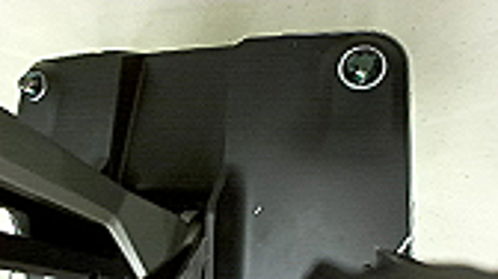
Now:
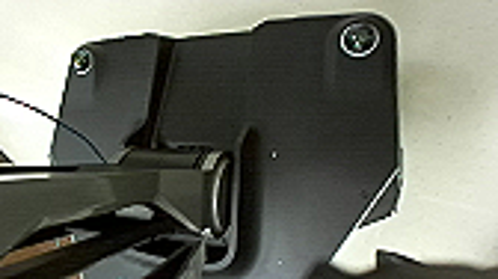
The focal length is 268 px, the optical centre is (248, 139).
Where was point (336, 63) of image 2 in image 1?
[333, 97]
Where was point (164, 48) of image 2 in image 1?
[129, 68]
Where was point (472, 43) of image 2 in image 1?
[493, 50]
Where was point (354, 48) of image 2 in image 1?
[355, 79]
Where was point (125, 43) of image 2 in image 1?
[83, 61]
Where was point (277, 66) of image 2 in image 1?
[260, 99]
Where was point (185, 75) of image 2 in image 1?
[155, 101]
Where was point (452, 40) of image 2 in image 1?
[468, 47]
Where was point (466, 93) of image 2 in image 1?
[484, 110]
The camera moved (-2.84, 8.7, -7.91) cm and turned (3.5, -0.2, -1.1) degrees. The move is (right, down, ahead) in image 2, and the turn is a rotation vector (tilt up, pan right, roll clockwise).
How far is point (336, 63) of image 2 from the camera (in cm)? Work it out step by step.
In image 1: (333, 97)
Lens distortion: small
Corrected for the turn = (333, 97) rotated by (-3.5, 0.2, 1.1) degrees = (334, 115)
Disparity in y = 115 - 63 = 52 px
Pixels from centre = 115 - 139 = -24 px
Depth = (focal length * move down - pixels from centre * move ahead) / disparity = (268 * 8.7 - (-24) * (-7.91)) / 52 = (2331.6 - 189.84) / 52 = 2141.76 / 52 = 41.2 cm
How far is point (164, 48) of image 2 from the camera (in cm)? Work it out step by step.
In image 1: (129, 68)
Lens distortion: small
Corrected for the turn = (129, 68) rotated by (-3.5, 0.2, 1.1) degrees = (133, 83)
Disparity in y = 83 - 48 = 35 px
Pixels from centre = 83 - 139 = -56 px
Depth = (focal length * move down - pixels from centre * move ahead) / disparity = (268 * 8.7 - (-56) * (-7.91)) / 35 = (2331.6 - 442.96) / 35 = 1888.64 / 35 = 54.0 cm
